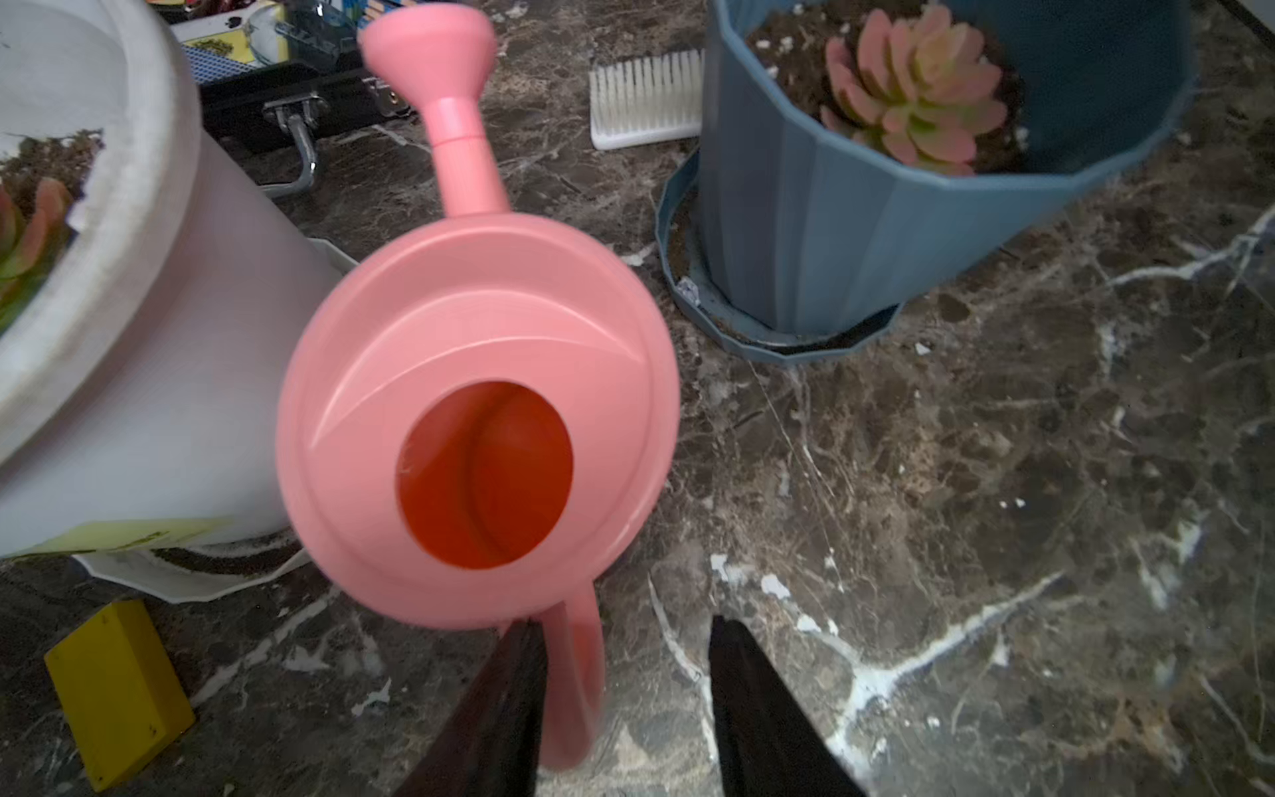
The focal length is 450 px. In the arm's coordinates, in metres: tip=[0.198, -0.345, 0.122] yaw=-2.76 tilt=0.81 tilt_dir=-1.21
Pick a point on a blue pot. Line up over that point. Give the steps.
Blue pot: pixel (834, 230)
Going straight down, the gripper lands at: (623, 596)
Gap right in the image ≈ 0.063 m
Gap up in the image ≈ 0.101 m
Image right, in the arm's axes = (cos(yaw), sin(yaw)) = (cos(-2.76), sin(-2.76)) = (-0.928, -0.372)
Image up, in the arm's axes = (-sin(yaw), cos(yaw)) = (0.372, -0.928)
Move = gap right × image right + gap up × image up = 0.063 × (-0.928, -0.372) + 0.101 × (0.372, -0.928) = (-0.021, -0.117) m
New position = tip + move = (0.198, -0.345) + (-0.021, -0.117) = (0.177, -0.462) m
Length of the move = √((-0.021)² + (-0.117)²) = 0.119 m
Lined up to begin with (within 0.02 m)? 0.119 ≥ 0.02, so no
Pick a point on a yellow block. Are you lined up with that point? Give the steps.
Yellow block: pixel (126, 707)
Going straight down, the gripper lands at: (623, 596)
Gap right in the image ≈ -0.198 m
Gap up in the image ≈ -0.036 m
Image right, in the arm's axes = (cos(yaw), sin(yaw)) = (cos(-2.76), sin(-2.76)) = (-0.928, -0.372)
Image up, in the arm's axes = (-sin(yaw), cos(yaw)) = (0.372, -0.928)
Move = gap right × image right + gap up × image up = -0.198 × (-0.928, -0.372) + (-0.036) × (0.372, -0.928) = (0.170, 0.107) m
New position = tip + move = (0.198, -0.345) + (0.170, 0.107) = (0.368, -0.238) m
Length of the move = √(0.170² + 0.107²) = 0.201 m
Lined up (within 0.02 m)? 0.201 ≥ 0.02, so no
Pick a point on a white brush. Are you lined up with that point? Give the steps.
White brush: pixel (644, 92)
Going straight down, the gripper lands at: (623, 596)
Gap right in the image ≈ 0.013 m
Gap up in the image ≈ 0.246 m
Image right, in the arm's axes = (cos(yaw), sin(yaw)) = (cos(-2.76), sin(-2.76)) = (-0.928, -0.372)
Image up, in the arm's axes = (-sin(yaw), cos(yaw)) = (0.372, -0.928)
Move = gap right × image right + gap up × image up = 0.013 × (-0.928, -0.372) + 0.246 × (0.372, -0.928) = (0.079, -0.233) m
New position = tip + move = (0.198, -0.345) + (0.079, -0.233) = (0.277, -0.578) m
Length of the move = √(0.079² + (-0.233)²) = 0.246 m
Lined up (within 0.02 m)? 0.246 ≥ 0.02, so no
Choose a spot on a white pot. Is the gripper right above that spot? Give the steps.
White pot: pixel (153, 339)
Going straight down, the gripper lands at: (623, 596)
Gap right in the image ≈ -0.122 m
Gap up in the image ≈ 0.065 m
Image right, in the arm's axes = (cos(yaw), sin(yaw)) = (cos(-2.76), sin(-2.76)) = (-0.928, -0.372)
Image up, in the arm's axes = (-sin(yaw), cos(yaw)) = (0.372, -0.928)
Move = gap right × image right + gap up × image up = -0.122 × (-0.928, -0.372) + 0.065 × (0.372, -0.928) = (0.137, -0.015) m
New position = tip + move = (0.198, -0.345) + (0.137, -0.015) = (0.335, -0.360) m
Length of the move = √(0.137² + (-0.015)²) = 0.138 m
Lined up (within 0.02 m)? 0.138 ≥ 0.02, so no
